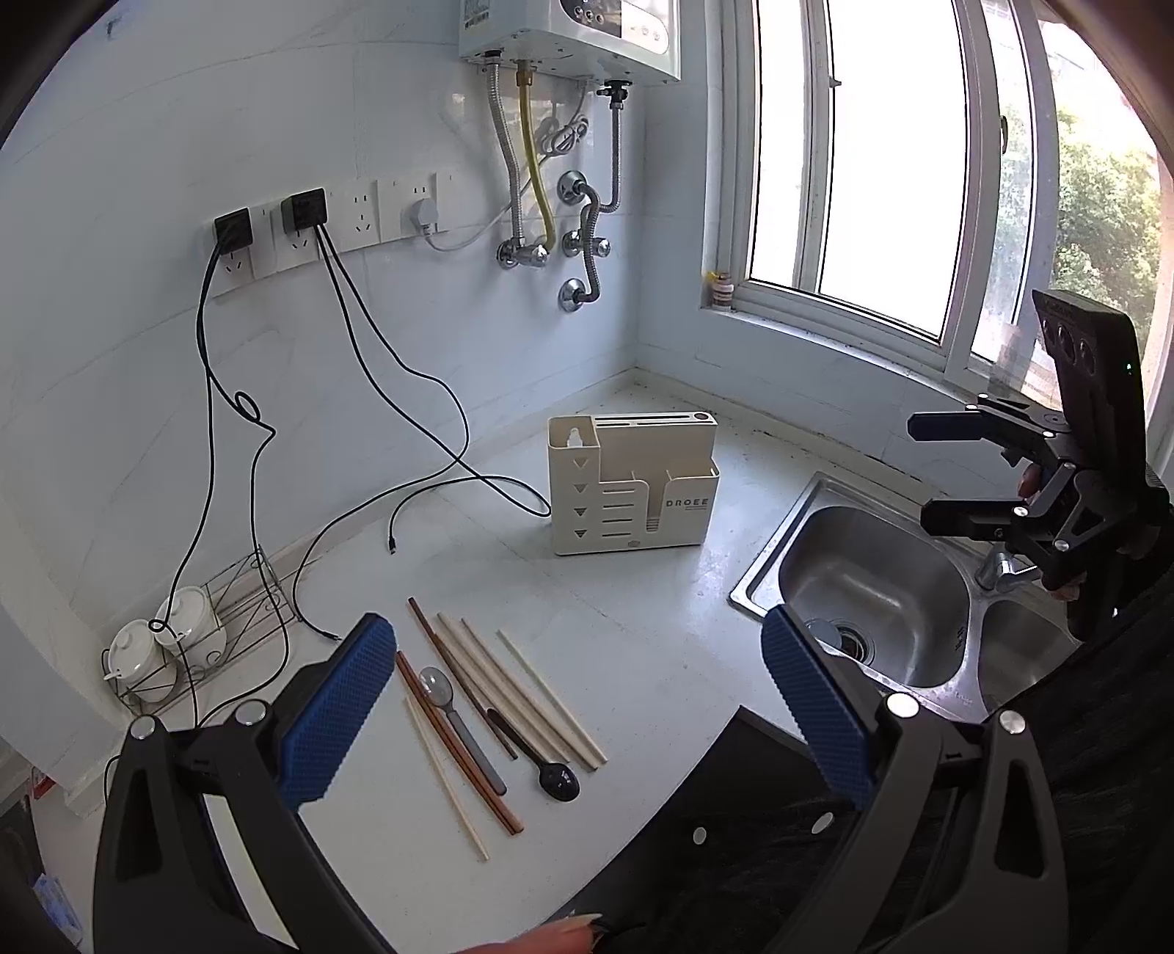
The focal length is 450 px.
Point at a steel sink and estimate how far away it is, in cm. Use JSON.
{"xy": [874, 588], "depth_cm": 68.5}
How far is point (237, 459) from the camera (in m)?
0.45
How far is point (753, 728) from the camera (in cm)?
41.1
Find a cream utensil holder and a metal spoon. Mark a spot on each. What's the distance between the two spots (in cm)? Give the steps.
Cream utensil holder: at (632, 485), depth ≈ 53.5 cm
Metal spoon: at (436, 687), depth ≈ 42.7 cm
Offset across the image ≈ 30.2 cm
Depth offset = 53.5 - 42.7 = 10.8 cm
Straight-line distance = sqrt(offset across the image^2 + depth offset^2) = sqrt(30.2^2 + 10.8^2) = 32.1 cm
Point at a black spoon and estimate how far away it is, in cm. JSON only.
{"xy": [549, 771], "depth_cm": 36.2}
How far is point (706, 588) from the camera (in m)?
0.55
